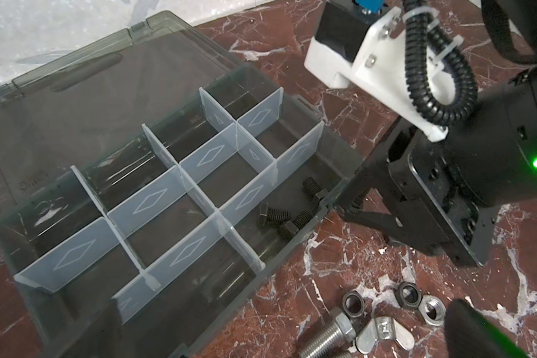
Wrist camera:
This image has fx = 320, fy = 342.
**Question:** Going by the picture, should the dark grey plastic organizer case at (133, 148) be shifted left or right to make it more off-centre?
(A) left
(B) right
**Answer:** A

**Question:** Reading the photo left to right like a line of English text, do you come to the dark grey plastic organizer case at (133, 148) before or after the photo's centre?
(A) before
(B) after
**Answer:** A

